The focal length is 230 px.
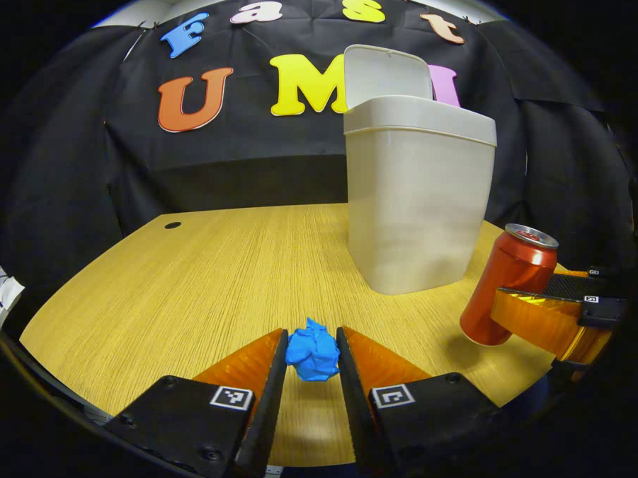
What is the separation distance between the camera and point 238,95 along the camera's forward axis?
548 mm

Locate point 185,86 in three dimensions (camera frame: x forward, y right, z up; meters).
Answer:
(0.502, -0.452, 0.601)

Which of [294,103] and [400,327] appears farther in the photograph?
[294,103]

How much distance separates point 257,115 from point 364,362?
0.73 metres

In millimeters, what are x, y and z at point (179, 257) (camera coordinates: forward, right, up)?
(382, -272, -40)

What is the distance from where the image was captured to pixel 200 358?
182mm

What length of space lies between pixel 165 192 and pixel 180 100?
1.254 feet

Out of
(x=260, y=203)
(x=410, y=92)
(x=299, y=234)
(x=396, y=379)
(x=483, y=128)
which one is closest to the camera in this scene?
(x=396, y=379)

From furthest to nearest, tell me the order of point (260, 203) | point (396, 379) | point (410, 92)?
1. point (260, 203)
2. point (410, 92)
3. point (396, 379)

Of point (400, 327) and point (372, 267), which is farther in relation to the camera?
point (372, 267)

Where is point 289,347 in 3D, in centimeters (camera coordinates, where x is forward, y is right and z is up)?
(12.0, -1.7, -7.4)

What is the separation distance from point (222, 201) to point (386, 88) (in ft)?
1.95

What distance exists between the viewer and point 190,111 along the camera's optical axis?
0.54m

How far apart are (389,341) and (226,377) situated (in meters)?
0.18

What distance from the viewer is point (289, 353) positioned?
0.12 meters

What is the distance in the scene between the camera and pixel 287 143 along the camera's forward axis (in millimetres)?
623

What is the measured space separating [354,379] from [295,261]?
0.30 meters

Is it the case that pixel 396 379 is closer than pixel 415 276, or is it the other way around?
pixel 396 379

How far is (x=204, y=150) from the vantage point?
601mm

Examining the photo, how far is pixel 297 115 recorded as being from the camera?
592 millimetres

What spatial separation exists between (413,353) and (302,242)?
31.3 cm

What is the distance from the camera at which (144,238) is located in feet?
1.53

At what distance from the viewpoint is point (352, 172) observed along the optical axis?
32.6 cm
